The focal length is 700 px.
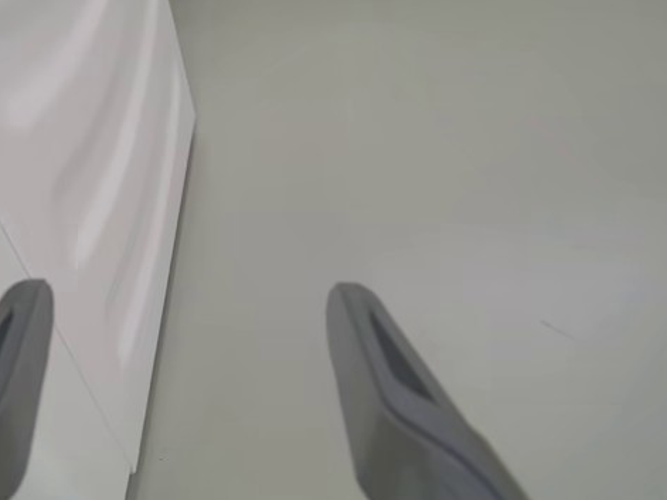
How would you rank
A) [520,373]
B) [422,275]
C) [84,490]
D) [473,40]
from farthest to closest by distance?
[473,40]
[422,275]
[520,373]
[84,490]

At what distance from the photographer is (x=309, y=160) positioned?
2.200 feet

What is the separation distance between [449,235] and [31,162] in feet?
1.214

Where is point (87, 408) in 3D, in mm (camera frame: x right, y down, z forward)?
(-132, 86, 360)

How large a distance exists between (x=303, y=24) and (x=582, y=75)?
30.7 cm

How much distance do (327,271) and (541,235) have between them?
0.165 metres

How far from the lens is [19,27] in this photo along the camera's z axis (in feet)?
0.972

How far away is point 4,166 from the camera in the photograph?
0.903ft

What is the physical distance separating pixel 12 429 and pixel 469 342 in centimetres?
46.6

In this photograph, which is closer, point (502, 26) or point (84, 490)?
point (84, 490)

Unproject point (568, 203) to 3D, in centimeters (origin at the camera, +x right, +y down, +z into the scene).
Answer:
(18.0, -3.8, 61.1)

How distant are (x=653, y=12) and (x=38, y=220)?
27.63 inches

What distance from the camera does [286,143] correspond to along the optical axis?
68.8 centimetres

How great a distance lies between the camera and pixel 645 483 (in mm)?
451

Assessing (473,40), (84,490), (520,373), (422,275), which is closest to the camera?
(84,490)

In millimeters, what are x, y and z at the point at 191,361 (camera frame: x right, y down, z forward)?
(-107, 84, 518)

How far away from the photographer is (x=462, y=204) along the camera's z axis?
0.618 metres

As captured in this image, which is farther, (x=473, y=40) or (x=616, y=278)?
(x=473, y=40)

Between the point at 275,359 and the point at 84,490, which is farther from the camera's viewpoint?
the point at 275,359

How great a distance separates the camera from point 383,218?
0.612 meters

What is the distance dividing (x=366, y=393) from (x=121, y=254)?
36.9 cm

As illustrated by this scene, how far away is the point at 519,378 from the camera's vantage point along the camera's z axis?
50.2 centimetres

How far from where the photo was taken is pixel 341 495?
0.446 metres
